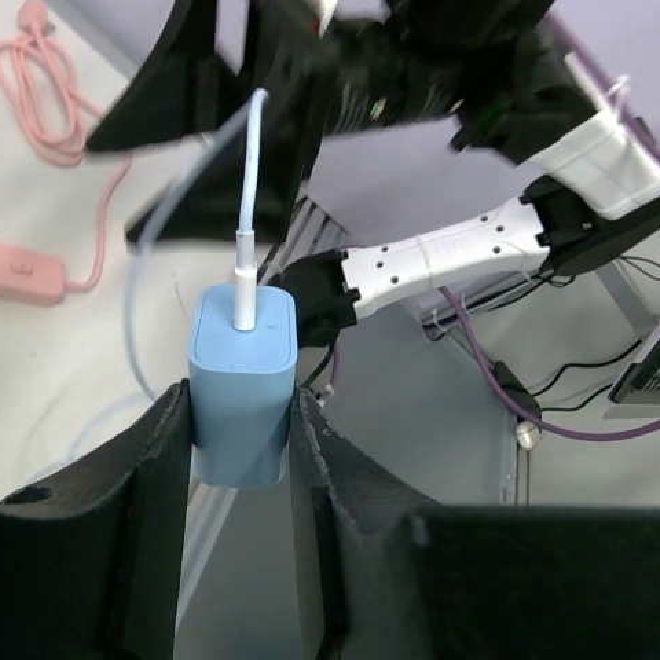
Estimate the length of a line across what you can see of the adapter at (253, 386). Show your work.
Real size ≈ 2.5 cm
Opposite edges: (190, 386), (293, 386)
Size in the image = 293 - 190 = 103 px
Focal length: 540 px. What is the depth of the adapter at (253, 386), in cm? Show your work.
Depth = focal length × real size / size in the image = 540 × 2.5 / 103 = 13.1 cm
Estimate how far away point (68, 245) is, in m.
0.556
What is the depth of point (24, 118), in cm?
58.3
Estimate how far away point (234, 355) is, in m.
0.131
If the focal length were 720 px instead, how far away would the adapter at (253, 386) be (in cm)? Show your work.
Depth = focal length × real size / size in the image = 720 × 2.5 / 103 = 17.5 cm
